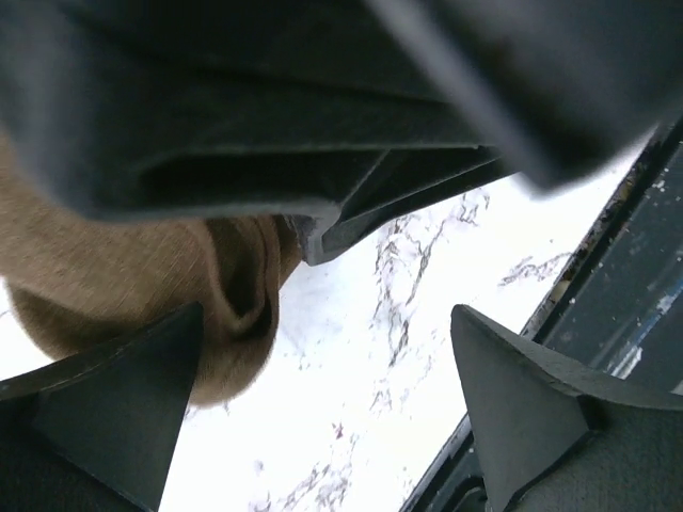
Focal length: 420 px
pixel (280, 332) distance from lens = 8 inches
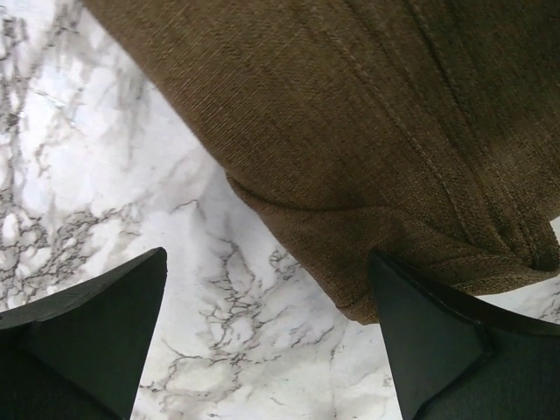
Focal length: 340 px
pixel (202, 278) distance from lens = 7 inches
